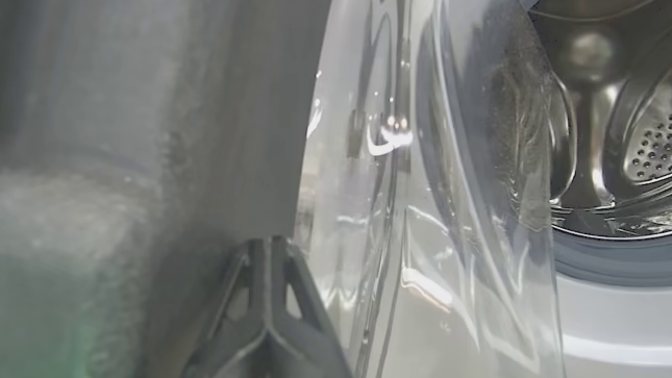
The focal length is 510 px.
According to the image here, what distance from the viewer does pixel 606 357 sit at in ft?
1.793

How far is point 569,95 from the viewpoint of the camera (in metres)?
0.826

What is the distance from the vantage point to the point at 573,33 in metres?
0.810

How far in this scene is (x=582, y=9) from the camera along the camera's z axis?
0.781m

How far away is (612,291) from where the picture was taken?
21.16 inches

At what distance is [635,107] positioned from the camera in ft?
2.665
